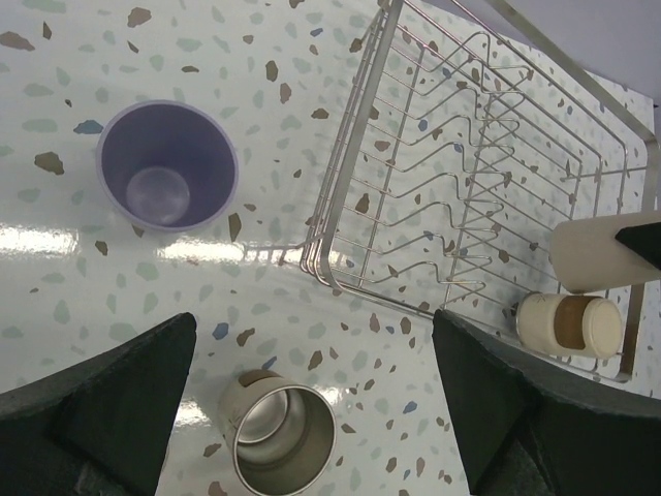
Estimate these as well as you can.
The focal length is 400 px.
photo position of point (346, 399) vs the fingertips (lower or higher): lower
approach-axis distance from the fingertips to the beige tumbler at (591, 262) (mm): 189
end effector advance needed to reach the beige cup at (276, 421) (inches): 1.8
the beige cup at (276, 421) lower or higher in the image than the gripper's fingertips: lower
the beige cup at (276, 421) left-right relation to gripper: left
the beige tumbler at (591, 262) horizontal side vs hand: right
